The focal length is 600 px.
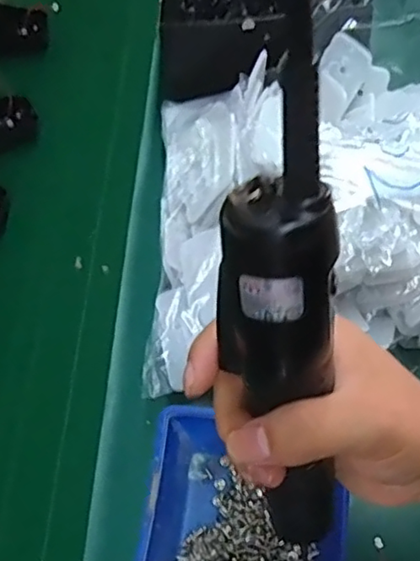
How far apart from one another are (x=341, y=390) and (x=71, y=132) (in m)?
0.462

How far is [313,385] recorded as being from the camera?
0.733 feet

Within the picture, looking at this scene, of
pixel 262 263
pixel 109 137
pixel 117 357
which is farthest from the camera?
pixel 109 137

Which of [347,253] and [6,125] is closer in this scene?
[347,253]

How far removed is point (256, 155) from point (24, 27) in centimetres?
37.5

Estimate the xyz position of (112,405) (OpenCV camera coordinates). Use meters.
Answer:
(-0.072, 0.093, 0.442)

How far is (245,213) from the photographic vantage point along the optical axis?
190 millimetres

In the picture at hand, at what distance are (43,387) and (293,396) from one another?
0.309 metres

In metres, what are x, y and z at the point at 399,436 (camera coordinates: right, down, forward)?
(0.073, 0.060, 0.222)

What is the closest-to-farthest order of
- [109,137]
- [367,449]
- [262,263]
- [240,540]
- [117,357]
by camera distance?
[262,263]
[367,449]
[240,540]
[117,357]
[109,137]

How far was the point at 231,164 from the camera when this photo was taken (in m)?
0.437

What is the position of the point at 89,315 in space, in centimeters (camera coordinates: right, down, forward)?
(-10.0, 3.0, 51.0)

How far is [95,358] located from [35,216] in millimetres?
157

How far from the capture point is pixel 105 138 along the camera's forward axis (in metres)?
0.596

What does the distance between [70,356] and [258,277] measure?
33.5cm

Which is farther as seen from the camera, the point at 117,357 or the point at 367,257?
the point at 117,357

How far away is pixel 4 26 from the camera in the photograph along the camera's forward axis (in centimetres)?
68.0

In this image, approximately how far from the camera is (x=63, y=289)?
528 millimetres

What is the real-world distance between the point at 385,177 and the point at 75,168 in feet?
1.000

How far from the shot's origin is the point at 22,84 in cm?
66.7

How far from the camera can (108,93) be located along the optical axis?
2.039 feet

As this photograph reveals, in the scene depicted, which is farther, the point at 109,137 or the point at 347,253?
the point at 109,137

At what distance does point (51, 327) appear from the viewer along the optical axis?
512 mm
